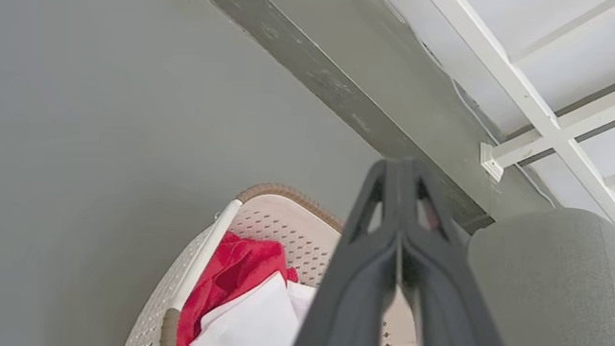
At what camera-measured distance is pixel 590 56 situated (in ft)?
3.17

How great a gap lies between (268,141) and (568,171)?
34.97 inches

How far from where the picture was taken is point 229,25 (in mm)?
727

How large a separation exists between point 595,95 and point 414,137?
549 mm

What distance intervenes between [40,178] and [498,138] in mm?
928

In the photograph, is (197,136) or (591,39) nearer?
(197,136)

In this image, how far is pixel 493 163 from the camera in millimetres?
987

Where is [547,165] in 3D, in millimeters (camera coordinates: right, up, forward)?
(640, 17, 1160)

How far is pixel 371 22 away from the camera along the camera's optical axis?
88.9 cm

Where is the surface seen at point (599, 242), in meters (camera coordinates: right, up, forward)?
(0.408, -0.100, 0.600)

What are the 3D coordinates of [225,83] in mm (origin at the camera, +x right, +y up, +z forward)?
(-114, 128, 678)

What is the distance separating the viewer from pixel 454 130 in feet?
3.11

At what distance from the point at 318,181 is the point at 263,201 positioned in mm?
245

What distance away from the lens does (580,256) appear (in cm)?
58.9

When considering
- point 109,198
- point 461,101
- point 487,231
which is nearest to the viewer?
point 109,198

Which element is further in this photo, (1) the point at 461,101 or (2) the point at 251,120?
(1) the point at 461,101

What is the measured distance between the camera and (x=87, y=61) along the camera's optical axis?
0.56 meters

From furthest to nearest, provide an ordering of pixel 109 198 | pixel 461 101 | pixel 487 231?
pixel 461 101, pixel 487 231, pixel 109 198

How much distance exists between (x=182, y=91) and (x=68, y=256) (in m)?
0.25

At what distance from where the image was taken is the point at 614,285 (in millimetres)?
550

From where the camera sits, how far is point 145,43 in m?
0.62

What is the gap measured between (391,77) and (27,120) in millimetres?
576
